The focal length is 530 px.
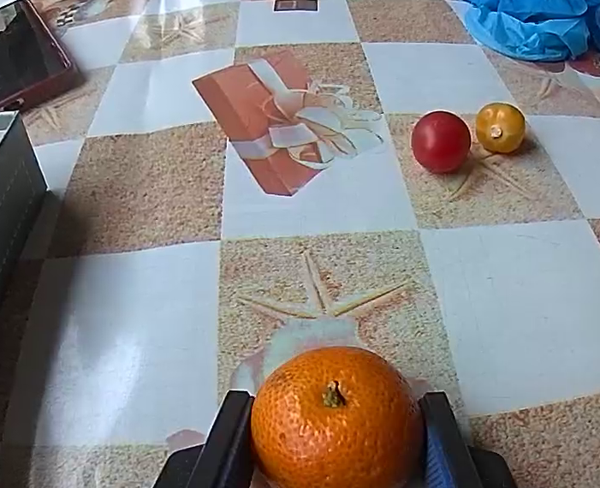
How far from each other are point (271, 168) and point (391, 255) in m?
0.06

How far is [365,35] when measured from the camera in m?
0.26

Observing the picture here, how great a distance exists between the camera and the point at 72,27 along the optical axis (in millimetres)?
295

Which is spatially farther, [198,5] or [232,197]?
[198,5]

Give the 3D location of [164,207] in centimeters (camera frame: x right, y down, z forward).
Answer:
(-4.7, -1.3, 17.9)

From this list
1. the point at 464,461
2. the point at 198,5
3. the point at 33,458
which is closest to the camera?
the point at 464,461

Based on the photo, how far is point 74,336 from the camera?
14.4 centimetres

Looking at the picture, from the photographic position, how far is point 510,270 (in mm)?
156

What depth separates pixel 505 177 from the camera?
0.608 ft

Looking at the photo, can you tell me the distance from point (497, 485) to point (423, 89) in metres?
0.18

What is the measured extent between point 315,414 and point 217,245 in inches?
3.05

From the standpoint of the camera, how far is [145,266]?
16.0 cm

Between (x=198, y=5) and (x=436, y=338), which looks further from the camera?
(x=198, y=5)

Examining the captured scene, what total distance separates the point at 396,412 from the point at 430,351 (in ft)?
0.13

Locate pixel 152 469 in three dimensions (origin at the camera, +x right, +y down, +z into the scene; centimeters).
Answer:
(-3.7, 5.4, 11.7)

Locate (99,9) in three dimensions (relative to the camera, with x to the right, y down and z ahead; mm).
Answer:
(-135, -156, 310)

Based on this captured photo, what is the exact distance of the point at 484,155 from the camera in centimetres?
19.4

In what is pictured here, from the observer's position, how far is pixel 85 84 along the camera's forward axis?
24.1cm

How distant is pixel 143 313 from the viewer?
148 mm

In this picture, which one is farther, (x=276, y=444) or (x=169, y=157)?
(x=169, y=157)

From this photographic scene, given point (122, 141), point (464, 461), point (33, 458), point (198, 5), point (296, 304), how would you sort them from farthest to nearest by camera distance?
point (198, 5)
point (122, 141)
point (296, 304)
point (33, 458)
point (464, 461)

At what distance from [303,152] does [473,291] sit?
0.08m

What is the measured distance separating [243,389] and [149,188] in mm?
89
